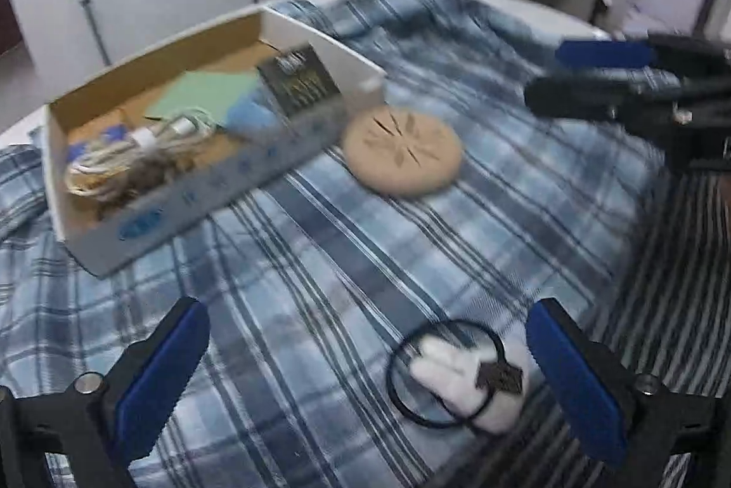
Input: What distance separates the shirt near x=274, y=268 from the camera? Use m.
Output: 0.206 m
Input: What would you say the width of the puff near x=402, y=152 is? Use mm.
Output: 81 mm
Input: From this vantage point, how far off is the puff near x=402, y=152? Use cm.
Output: 25.2 cm
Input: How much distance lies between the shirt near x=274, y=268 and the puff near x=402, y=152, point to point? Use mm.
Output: 110 mm
